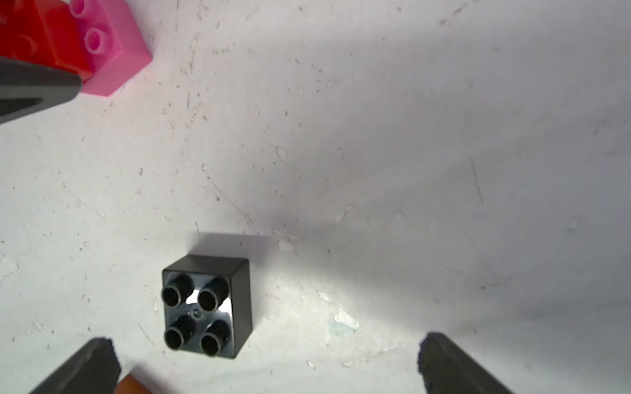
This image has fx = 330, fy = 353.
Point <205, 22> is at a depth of 13.1 cm.
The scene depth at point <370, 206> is 13.2 cm.
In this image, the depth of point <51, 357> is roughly 17.3 cm.
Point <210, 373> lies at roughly 15.5 cm from the camera.
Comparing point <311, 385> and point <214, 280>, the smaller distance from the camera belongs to point <214, 280>.
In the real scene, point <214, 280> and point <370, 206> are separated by 6.6 cm, point to point.
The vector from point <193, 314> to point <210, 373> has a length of 4.3 cm.
